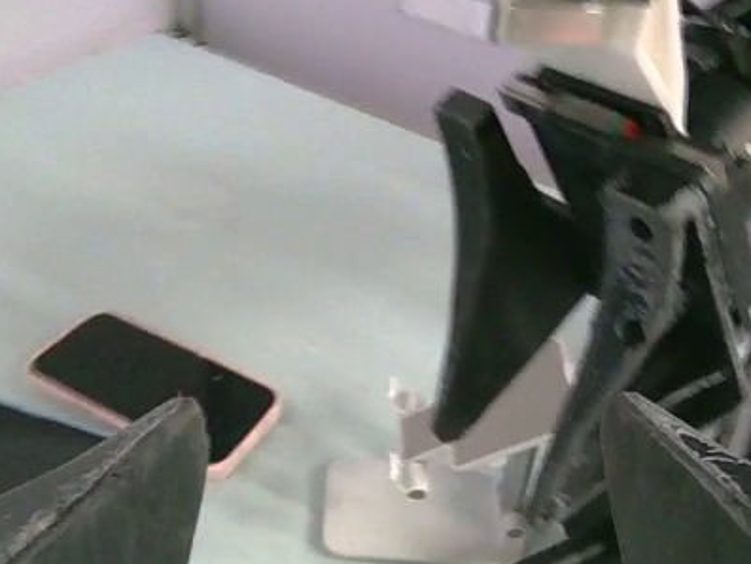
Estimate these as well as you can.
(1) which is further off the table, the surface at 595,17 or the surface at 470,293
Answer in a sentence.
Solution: It's the surface at 595,17.
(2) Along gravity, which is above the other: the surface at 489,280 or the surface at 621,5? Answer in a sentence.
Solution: The surface at 621,5 is higher.
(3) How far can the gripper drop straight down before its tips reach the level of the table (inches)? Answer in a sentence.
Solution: I'd estimate 10.8 in.
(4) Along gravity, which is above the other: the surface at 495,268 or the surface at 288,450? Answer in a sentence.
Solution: The surface at 495,268 is higher.
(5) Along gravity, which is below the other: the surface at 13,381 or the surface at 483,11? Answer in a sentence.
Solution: It's the surface at 13,381.
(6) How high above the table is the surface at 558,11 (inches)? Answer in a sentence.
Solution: It's 12.7 in up.
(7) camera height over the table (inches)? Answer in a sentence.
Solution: It's 15.1 in up.
